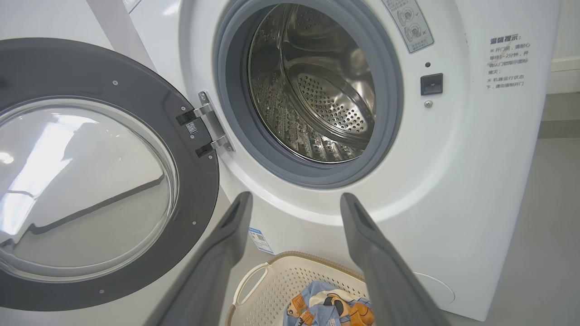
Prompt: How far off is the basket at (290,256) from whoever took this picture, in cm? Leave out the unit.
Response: 50.3

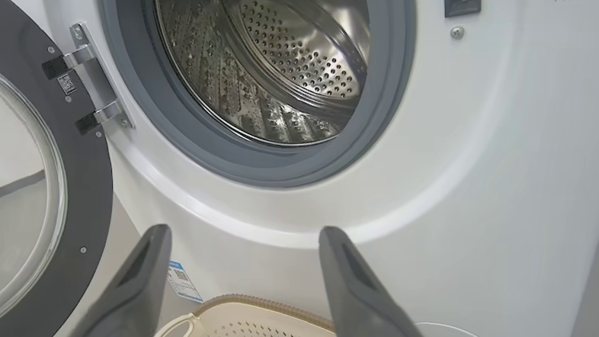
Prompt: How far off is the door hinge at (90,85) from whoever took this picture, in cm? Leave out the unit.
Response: 40.4

